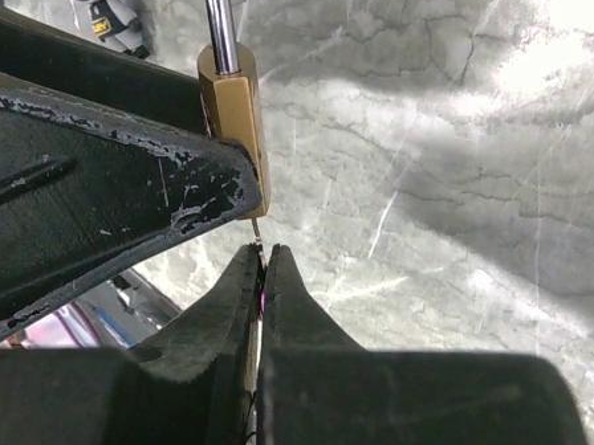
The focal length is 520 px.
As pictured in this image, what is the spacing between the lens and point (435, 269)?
0.529 feet

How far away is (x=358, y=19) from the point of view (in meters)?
0.139

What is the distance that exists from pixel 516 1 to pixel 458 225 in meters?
0.062

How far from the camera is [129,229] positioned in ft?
0.335

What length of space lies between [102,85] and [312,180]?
8.2 centimetres

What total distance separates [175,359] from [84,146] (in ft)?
0.148

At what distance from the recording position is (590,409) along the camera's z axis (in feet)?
0.474

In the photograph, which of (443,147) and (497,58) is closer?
(497,58)

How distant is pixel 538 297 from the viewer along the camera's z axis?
0.139 metres

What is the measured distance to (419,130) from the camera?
5.58 inches

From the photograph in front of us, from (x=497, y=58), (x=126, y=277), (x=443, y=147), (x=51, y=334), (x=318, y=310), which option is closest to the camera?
(x=318, y=310)

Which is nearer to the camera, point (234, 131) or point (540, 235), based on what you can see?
point (234, 131)

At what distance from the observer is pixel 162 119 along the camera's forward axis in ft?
0.423

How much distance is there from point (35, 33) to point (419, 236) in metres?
0.118

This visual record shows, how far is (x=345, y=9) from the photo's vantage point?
14.1 cm

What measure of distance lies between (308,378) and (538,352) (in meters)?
0.135

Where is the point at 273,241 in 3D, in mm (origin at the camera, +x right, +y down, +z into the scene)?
(-10, 8, 219)

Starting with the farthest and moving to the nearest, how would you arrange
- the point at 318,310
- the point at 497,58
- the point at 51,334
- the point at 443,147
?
the point at 51,334
the point at 443,147
the point at 497,58
the point at 318,310

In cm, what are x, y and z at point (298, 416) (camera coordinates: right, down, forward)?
(0.0, 1.2, 3.2)

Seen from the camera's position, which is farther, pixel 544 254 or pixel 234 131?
pixel 544 254

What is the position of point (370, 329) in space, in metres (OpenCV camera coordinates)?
(0.027, 0.040, 0.199)

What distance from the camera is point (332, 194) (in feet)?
0.588
